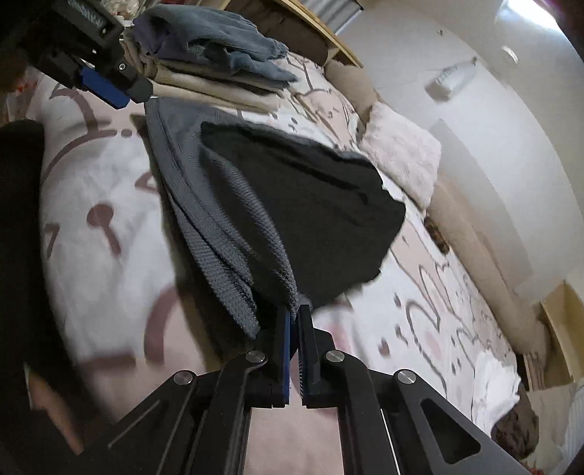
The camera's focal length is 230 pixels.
For the spot at pixel x=189, y=173 versus the spot at pixel x=180, y=78, the deeper object is the spot at pixel x=180, y=78.
The 3D distance between the spot at pixel x=231, y=352 and the spot at pixel x=348, y=57 comes to 55.2 inches.
A string stretched from the spot at pixel x=455, y=328 to the spot at pixel x=106, y=207 would measure 24.0 inches.
In this image, the depth of the spot at pixel x=316, y=420 is roughly 4.9 inches.
The spot at pixel x=348, y=57 sits deeper in the scene than the spot at pixel x=455, y=328, by 22.5 inches.
A string stretched from the spot at pixel x=316, y=420 to the spot at pixel x=180, y=78 would measure 16.4 inches.
The distance from the camera to the spot at pixel x=106, y=207 is 4.8 inches.
The camera is separated from the spot at pixel x=231, y=352 by 4.8 inches.
